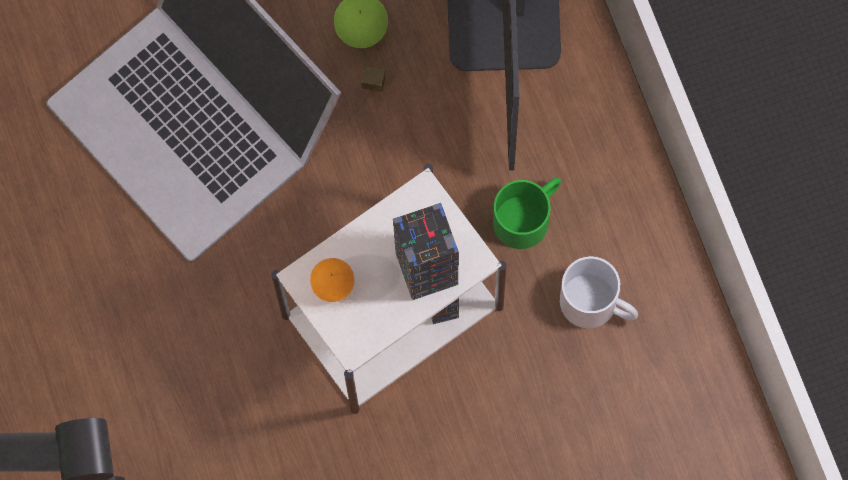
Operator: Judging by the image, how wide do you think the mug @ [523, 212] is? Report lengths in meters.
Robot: 0.09 m
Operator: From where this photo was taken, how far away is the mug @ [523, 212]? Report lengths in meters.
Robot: 4.45 m
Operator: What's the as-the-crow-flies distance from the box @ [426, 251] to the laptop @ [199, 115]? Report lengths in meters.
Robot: 0.65 m
